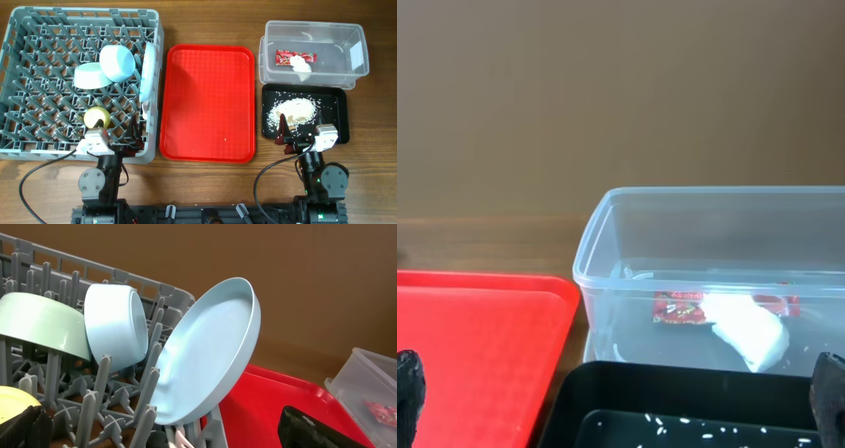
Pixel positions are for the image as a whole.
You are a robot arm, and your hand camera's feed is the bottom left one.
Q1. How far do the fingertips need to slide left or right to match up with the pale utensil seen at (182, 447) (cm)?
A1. right: 1.5

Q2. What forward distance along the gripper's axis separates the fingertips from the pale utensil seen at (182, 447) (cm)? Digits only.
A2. 6.6

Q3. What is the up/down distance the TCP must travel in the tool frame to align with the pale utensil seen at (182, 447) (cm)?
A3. down: 10.0

